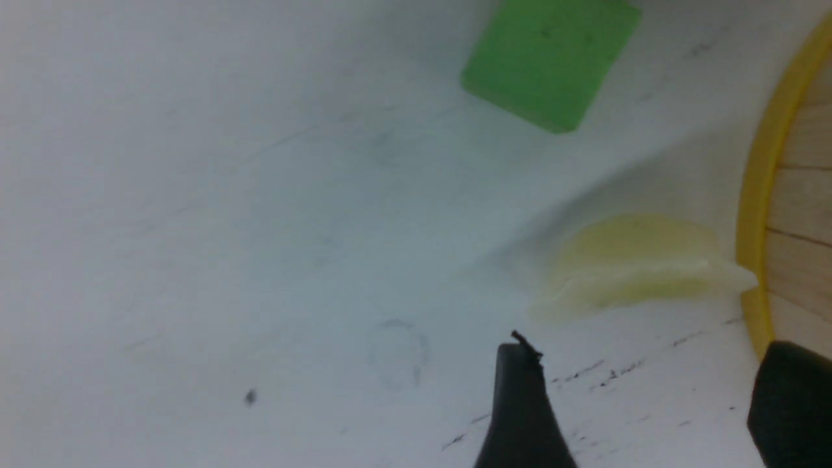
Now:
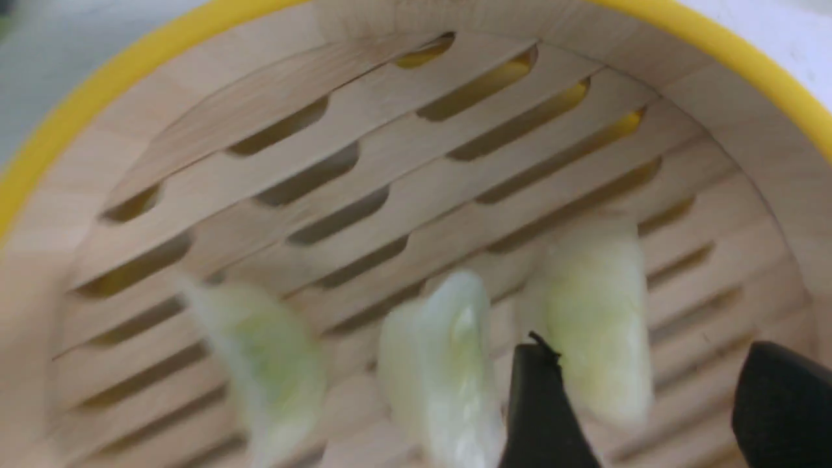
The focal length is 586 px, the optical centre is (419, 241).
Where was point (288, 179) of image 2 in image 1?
out of view
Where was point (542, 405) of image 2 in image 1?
on the gripper
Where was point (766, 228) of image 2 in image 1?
out of view
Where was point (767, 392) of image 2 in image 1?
on the gripper
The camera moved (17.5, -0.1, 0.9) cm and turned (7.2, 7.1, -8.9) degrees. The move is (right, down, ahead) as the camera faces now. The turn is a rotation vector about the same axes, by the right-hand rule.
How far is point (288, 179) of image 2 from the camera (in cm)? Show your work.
Same point in image 1: out of view, so can't triangulate
Depth by eye ≈ 15.9 cm
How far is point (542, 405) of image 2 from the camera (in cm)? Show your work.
Same point in image 1: it moves with the camera, so can't triangulate
Depth by eye ≈ 8.9 cm
